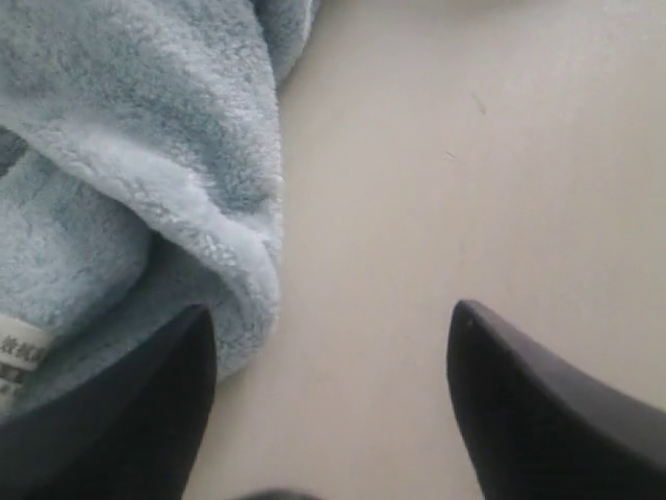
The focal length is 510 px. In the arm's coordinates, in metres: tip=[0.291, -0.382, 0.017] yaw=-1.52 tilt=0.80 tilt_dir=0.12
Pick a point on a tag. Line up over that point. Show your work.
Tag: pixel (24, 343)
Spot straight below the gripper: (344, 387)
Offset right in the picture ≈ -0.079 m
Offset up in the picture ≈ 0.006 m
Picture right, in the arm's axes = (cos(yaw), sin(yaw)) = (cos(-1.52), sin(-1.52)) = (0.051, -0.999)
Picture up, in the arm's axes = (-sin(yaw), cos(yaw)) = (0.999, 0.051)
Move = offset right × picture right + offset up × picture up = -0.079 × (0.051, -0.999) + 0.006 × (0.999, 0.051) = (0.002, 0.079) m
New position = tip + move = (0.291, -0.382) + (0.002, 0.079) = (0.293, -0.303) m
Length of the move = √(0.002² + 0.079²) = 0.079 m
Lined up already (within 0.02 m)? 0.079 ≥ 0.02, so no
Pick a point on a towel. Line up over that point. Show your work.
Towel: pixel (142, 179)
Spot straight below the gripper: (344, 387)
Offset right in the picture ≈ -0.054 m
Offset up in the picture ≈ 0.050 m
Picture right, in the arm's axes = (cos(yaw), sin(yaw)) = (cos(-1.52), sin(-1.52)) = (0.051, -0.999)
Picture up, in the arm's axes = (-sin(yaw), cos(yaw)) = (0.999, 0.051)
Move = offset right × picture right + offset up × picture up = -0.054 × (0.051, -0.999) + 0.050 × (0.999, 0.051) = (0.047, 0.056) m
New position = tip + move = (0.291, -0.382) + (0.047, 0.056) = (0.338, -0.326) m
Length of the move = √(0.047² + 0.056²) = 0.073 m
Lined up already (within 0.02 m)? 0.073 ≥ 0.02, so no
